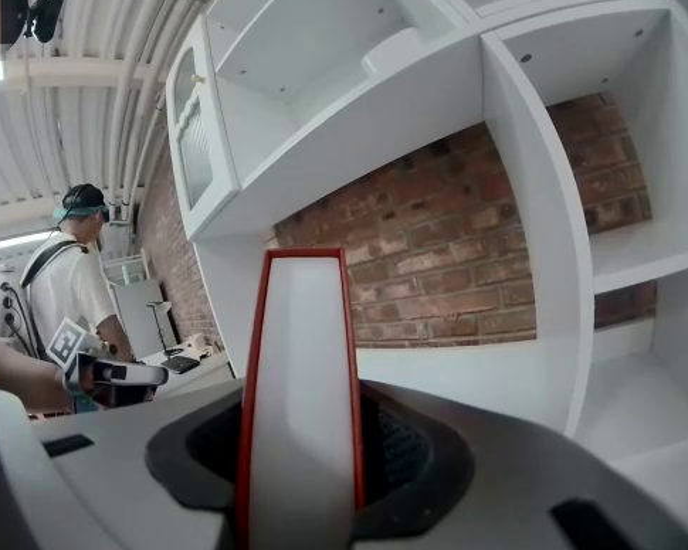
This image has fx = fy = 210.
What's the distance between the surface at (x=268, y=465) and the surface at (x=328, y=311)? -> 69 mm
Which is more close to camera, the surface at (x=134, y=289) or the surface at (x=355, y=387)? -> The surface at (x=355, y=387)
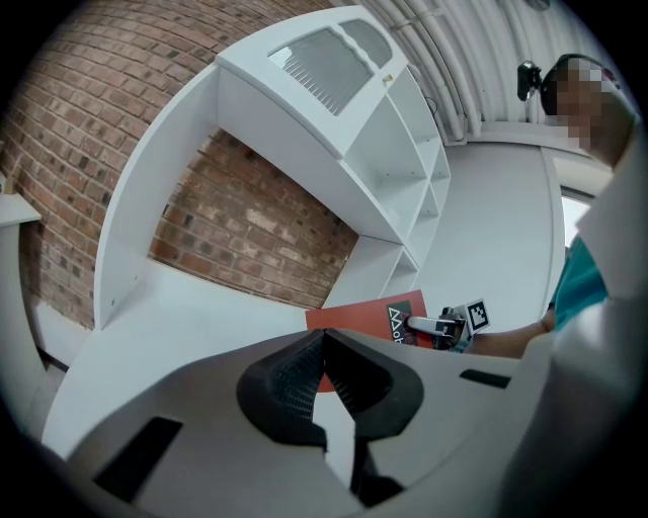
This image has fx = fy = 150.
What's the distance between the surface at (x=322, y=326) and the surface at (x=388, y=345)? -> 243 mm
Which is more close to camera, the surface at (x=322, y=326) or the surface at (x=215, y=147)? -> The surface at (x=322, y=326)
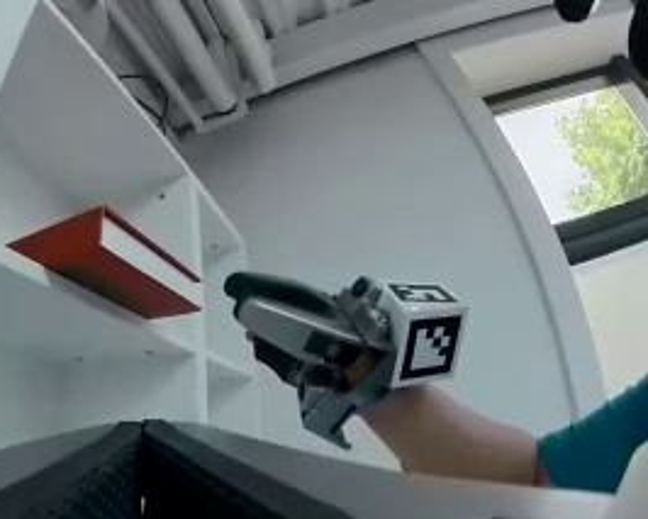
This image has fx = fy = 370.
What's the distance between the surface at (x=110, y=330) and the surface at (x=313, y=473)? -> 333 mm
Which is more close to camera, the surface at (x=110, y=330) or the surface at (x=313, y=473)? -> The surface at (x=313, y=473)
